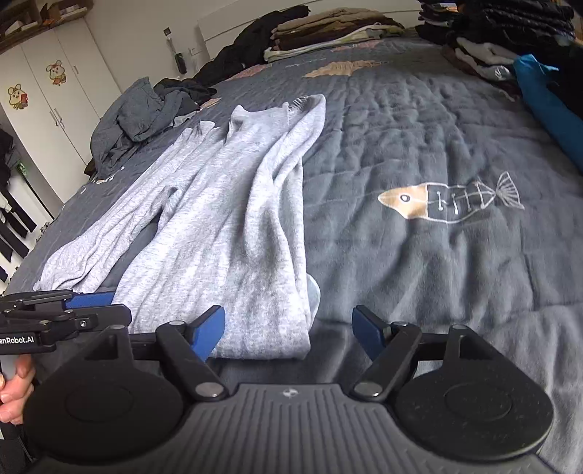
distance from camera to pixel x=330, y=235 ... 221 millimeters
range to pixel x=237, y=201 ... 251 millimeters
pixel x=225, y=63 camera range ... 1283 millimeters
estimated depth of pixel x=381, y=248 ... 196 millimeters
